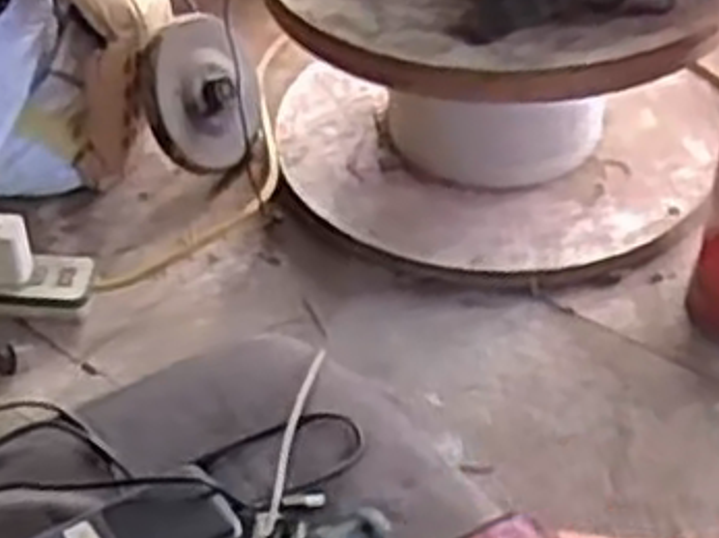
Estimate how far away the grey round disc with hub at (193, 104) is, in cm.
133.7
